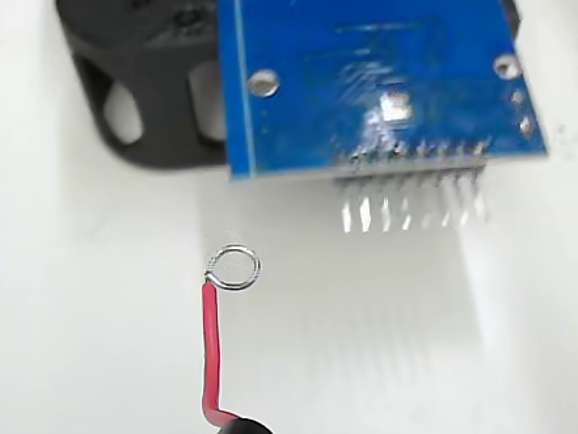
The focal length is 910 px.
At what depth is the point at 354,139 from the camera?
0.793 feet

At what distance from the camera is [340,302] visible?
11.56 inches

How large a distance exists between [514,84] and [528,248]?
0.074 m

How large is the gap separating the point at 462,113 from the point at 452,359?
8.4cm

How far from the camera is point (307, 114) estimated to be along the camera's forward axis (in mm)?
246

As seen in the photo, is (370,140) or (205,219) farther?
(205,219)

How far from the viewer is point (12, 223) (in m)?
0.310

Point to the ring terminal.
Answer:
[235,268]

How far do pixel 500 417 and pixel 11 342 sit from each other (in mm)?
162

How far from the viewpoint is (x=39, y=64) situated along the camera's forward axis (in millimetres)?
344

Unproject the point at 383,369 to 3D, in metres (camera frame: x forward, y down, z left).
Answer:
(0.282, 0.048, -0.030)

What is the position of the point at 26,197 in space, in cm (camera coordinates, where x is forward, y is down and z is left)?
(31.5, -0.8, 9.6)

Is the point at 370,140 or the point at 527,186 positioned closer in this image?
the point at 370,140

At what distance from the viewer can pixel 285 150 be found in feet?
0.788

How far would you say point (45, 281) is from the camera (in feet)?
0.980

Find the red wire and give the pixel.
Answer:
[214, 361]

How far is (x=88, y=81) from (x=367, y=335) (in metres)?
0.130

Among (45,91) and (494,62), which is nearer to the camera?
(494,62)

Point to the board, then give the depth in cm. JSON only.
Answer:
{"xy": [363, 54], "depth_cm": 25.6}

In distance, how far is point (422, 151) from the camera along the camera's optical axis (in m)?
0.240
